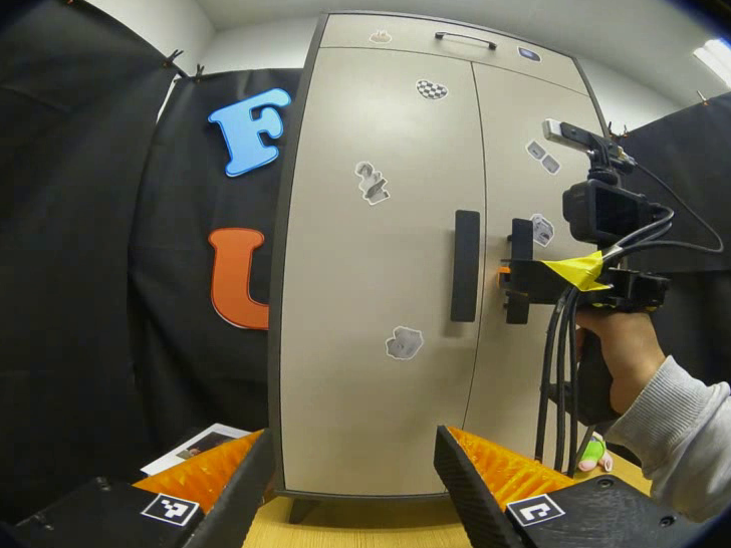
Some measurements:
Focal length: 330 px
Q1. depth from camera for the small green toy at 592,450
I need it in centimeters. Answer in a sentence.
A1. The small green toy at 592,450 is at a depth of 46.9 cm.

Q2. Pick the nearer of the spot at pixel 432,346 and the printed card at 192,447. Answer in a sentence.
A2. Measured from the camera, the closer of the spot at pixel 432,346 and the printed card at 192,447 is the spot at pixel 432,346.

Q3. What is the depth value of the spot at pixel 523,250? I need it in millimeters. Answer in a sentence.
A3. Looking through the camera, the spot at pixel 523,250 is about 341 mm away.

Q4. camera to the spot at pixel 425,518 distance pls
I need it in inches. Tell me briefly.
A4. The spot at pixel 425,518 sits 16.1 in from the camera.

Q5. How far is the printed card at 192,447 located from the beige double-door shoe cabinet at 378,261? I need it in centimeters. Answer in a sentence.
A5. From the printed card at 192,447 to the beige double-door shoe cabinet at 378,261 it is 49.0 cm.

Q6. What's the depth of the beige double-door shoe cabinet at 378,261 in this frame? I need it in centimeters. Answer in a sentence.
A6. The distance between the lens and the beige double-door shoe cabinet at 378,261 is 37.3 cm.

